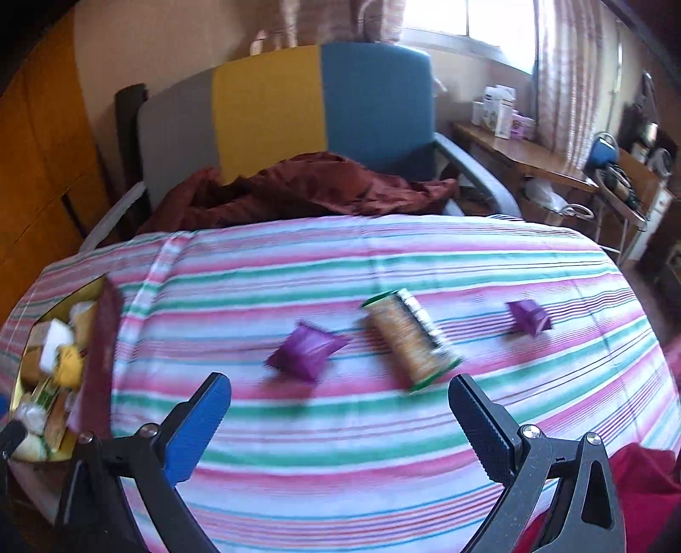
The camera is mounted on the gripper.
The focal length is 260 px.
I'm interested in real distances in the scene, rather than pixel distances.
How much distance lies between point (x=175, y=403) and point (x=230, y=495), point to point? roughly 4.3 in
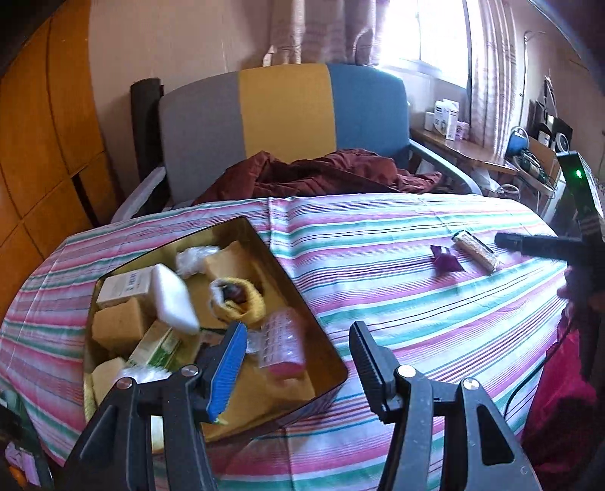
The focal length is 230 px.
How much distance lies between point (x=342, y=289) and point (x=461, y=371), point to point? roughly 7.4 in
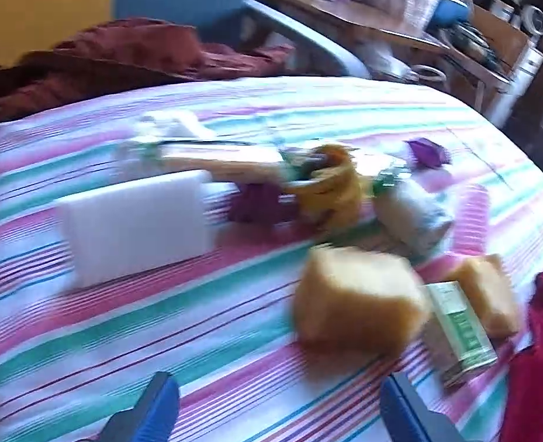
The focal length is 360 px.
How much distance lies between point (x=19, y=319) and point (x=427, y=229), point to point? roughly 11.6 in
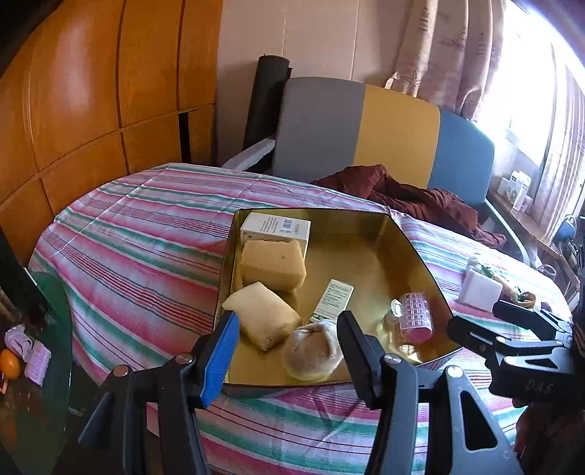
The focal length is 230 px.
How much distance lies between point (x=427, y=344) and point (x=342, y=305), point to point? roughly 5.4 in
